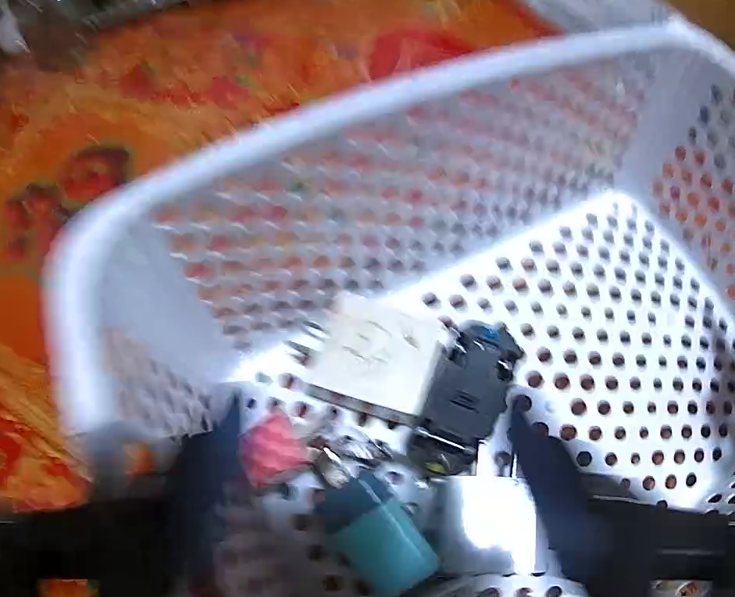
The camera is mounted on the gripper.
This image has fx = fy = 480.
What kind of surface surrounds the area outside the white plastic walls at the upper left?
An orange and red patterned surface
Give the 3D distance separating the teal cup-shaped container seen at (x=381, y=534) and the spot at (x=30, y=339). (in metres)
approx. 0.250 m
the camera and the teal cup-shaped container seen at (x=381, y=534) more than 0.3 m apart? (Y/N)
N
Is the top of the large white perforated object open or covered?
Open
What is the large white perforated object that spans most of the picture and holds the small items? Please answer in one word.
Basket
